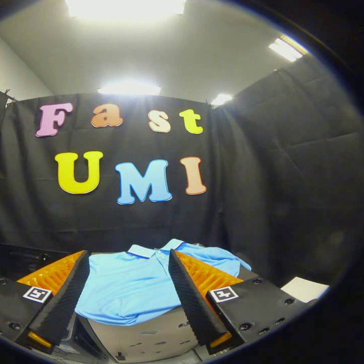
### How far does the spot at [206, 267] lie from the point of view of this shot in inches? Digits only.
4.5

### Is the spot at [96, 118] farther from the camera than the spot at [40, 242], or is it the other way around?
spot at [96, 118]

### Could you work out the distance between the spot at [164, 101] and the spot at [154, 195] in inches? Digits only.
36.6

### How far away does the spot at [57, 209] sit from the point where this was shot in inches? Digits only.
30.1

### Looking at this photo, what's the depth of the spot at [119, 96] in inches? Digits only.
43.9

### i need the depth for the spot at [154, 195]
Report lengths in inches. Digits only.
41.2

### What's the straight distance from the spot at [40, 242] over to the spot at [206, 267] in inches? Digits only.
41.3

